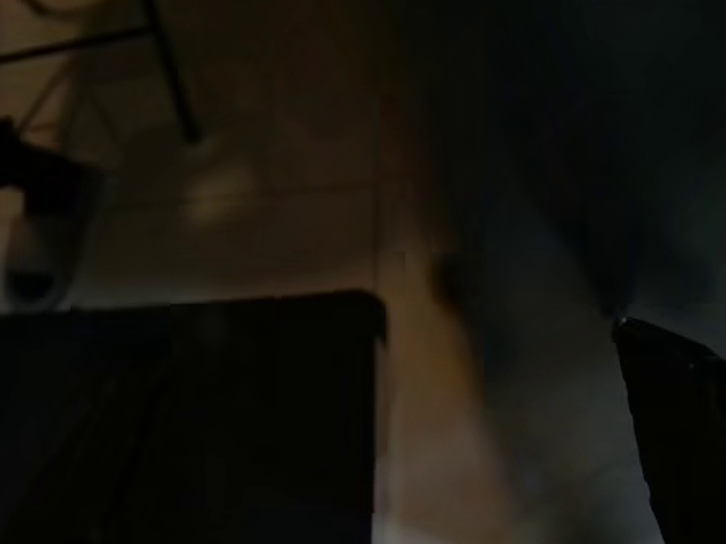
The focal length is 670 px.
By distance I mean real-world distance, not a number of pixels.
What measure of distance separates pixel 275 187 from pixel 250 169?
6.2 cm

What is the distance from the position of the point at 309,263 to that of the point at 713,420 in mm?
844

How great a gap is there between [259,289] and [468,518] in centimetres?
40.2

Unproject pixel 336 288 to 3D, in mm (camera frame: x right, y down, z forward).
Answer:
(-35, 22, 887)

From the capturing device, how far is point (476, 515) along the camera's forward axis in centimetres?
71.8

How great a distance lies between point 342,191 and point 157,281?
0.961 ft

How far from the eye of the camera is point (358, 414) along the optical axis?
0.800 meters

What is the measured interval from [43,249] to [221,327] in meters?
0.302

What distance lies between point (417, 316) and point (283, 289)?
188 millimetres

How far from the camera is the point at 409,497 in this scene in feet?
2.436

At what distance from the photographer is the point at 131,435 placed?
7.9 centimetres

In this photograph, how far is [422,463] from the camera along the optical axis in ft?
2.485

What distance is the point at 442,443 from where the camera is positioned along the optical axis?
763 millimetres

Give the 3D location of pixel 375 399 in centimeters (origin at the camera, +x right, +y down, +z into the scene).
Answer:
(1.5, 15.4, 80.5)

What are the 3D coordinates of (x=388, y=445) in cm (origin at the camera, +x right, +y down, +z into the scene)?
(3.0, 20.2, 77.5)

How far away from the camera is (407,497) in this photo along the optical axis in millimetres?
743

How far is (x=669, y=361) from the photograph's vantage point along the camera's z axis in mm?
88

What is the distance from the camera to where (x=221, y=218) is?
99.3 centimetres
